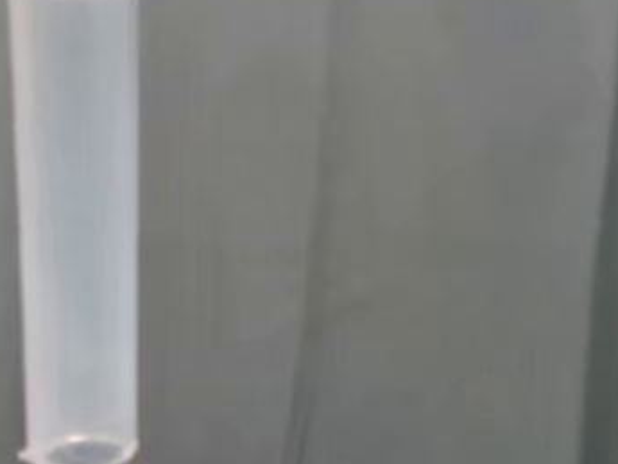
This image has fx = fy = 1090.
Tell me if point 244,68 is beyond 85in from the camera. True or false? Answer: false
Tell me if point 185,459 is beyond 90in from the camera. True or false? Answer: false
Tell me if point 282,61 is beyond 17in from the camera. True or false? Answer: true
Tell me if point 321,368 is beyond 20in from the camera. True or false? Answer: true
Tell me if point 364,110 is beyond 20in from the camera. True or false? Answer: true
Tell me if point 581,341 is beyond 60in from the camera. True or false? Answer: false
